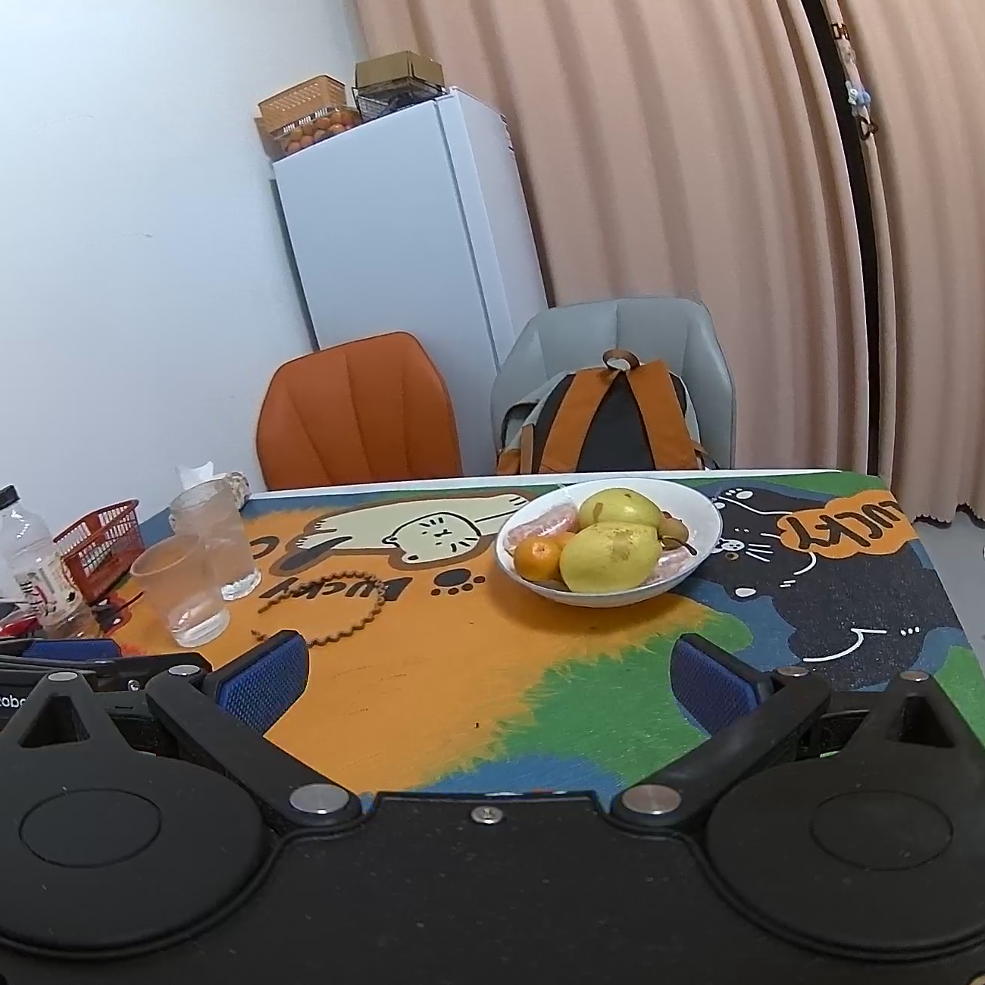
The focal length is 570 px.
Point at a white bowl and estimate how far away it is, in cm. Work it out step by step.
Location: (687, 504)
Endpoints: (495, 542), (715, 542)
Apparent span = 715 - 495 = 220 px
Actual span ≈ 19.9 cm
Depth = focal length · actual span / apparent span = 570 · 19.9 / 220 = 51.6 cm
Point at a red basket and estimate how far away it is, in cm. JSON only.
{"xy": [101, 545], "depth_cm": 71.7}
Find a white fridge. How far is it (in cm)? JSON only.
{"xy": [404, 214], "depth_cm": 120.1}
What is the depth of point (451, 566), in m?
0.580
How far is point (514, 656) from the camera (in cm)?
43.1
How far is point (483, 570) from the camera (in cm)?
55.8
